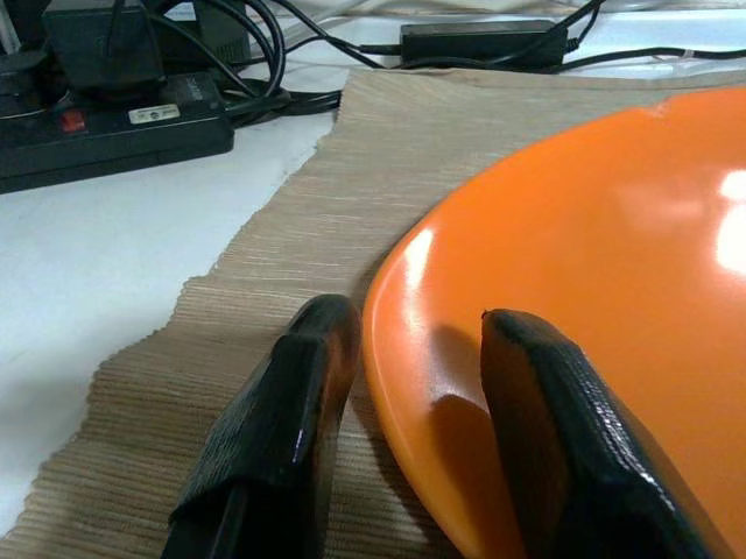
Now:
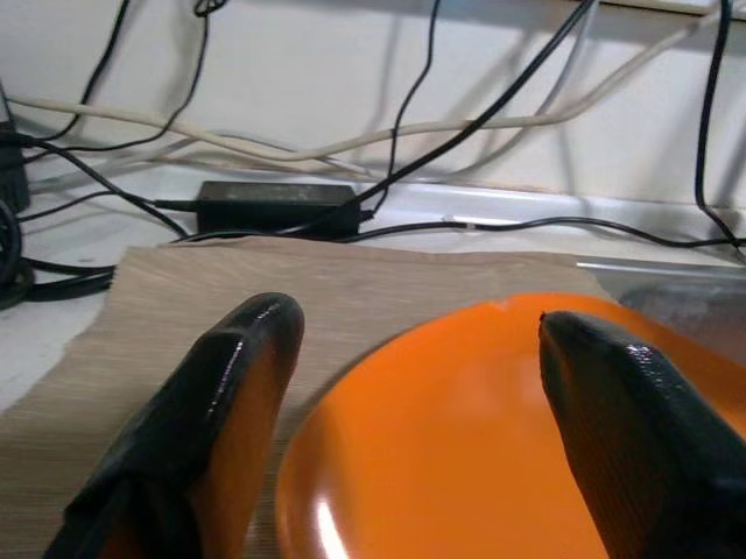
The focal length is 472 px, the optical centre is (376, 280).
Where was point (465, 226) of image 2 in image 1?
[682, 53]
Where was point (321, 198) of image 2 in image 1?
[522, 29]
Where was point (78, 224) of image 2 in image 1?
[295, 70]
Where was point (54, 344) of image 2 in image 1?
[313, 141]
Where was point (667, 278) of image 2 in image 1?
out of view
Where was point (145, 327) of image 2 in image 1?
[387, 127]
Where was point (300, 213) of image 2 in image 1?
[502, 45]
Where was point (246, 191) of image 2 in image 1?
[446, 28]
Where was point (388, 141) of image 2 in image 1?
out of view
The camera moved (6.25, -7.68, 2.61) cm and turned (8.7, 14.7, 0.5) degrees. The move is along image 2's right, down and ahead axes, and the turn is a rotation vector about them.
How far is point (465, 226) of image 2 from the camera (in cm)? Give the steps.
Match in image 1: (682, 53)
Lens distortion: small
Without the rotation = (682, 53) rotated by (-8.7, -14.7, -0.5) degrees = (519, 154)
Disparity in y = 154 - 226 = -72 px
Pixels from centre = 154 - 280 = -126 px
Depth = (focal length · move down - pixels from centre · move ahead) / disparity = (472 · (-7.68) - (-126) · 2.61) / (-72) = (-3624.96 - (-328.86)) / (-72) = -3296.1 / (-72) = 45.8 cm
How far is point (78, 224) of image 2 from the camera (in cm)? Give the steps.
Match in image 1: (295, 70)
Lens distortion: small
Without the rotation = (295, 70) rotated by (-8.7, -14.7, -0.5) degrees = (168, 140)
Disparity in x = 168 - 78 = 90 px
Pixels from centre = 168 - 376 = -208 px
Depth = (focal length · move right - pixels from centre · move ahead) / disparity = (472 · 6.25 - (-208) · 2.61) / 90 = (2950 - (-542.88)) / 90 = 3492.88 / 90 = 38.8 cm
